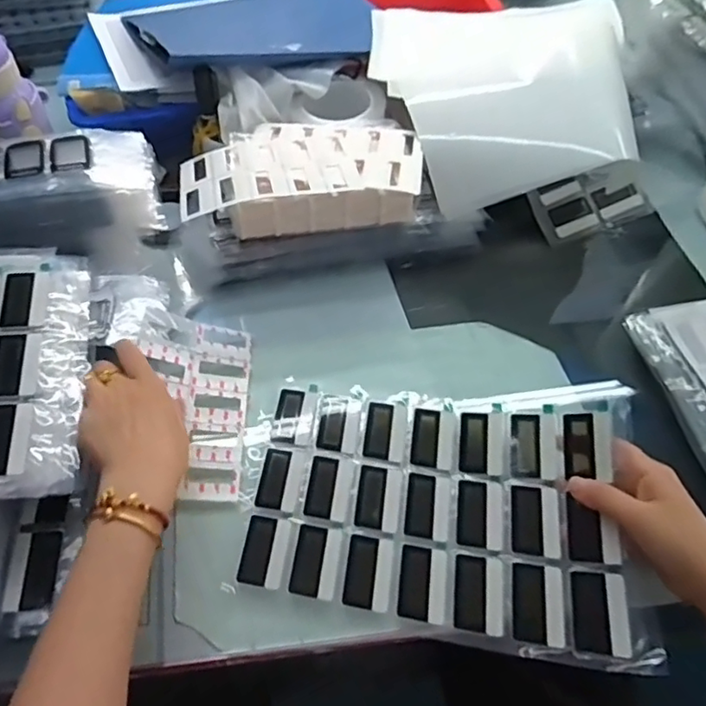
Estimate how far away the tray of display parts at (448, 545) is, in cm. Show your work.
Endpoints: (237, 566), (625, 564)
Real span ~ 30.7 cm
Span in the image = sqrt((625 - 237)**2 + (566 - 564)**2) = 388 px
Focal length ~ 580 px
Distance from the camera = focal length * real span / span in the image = 580 * 30.7 / 388 = 45.9 cm
